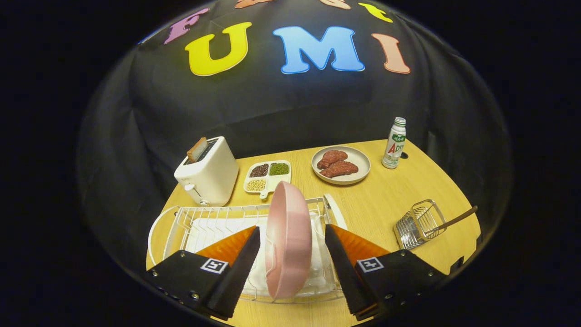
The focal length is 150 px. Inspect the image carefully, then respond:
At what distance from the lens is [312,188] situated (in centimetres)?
44.3

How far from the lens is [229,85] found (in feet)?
1.639

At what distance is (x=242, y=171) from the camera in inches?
22.36

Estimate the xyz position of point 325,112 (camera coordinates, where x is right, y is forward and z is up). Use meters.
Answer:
(0.147, 0.599, 0.255)

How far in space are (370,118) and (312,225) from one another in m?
0.606

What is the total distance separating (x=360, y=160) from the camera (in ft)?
1.657

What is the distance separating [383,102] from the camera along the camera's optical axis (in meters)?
0.556

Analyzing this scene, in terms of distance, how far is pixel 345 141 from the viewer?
68.5 cm

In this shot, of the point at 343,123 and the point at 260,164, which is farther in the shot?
the point at 343,123

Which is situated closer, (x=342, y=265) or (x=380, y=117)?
(x=342, y=265)

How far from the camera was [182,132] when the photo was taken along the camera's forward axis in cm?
58.6

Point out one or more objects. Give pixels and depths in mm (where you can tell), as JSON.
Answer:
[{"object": "bottle", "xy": [394, 143], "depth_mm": 386}, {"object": "pink plate", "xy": [289, 241]}, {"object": "white dish rack", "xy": [181, 222]}, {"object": "spoon", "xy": [454, 220]}, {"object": "worktop", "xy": [386, 200], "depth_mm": 335}, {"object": "wire basket", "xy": [419, 223]}]

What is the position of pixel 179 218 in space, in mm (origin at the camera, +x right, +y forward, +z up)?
(-288, 277, -157)

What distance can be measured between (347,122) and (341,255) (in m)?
0.658

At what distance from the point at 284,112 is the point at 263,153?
0.240 m

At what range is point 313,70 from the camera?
1.602ft

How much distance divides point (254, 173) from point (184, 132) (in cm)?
45.6

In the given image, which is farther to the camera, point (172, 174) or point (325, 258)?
point (172, 174)
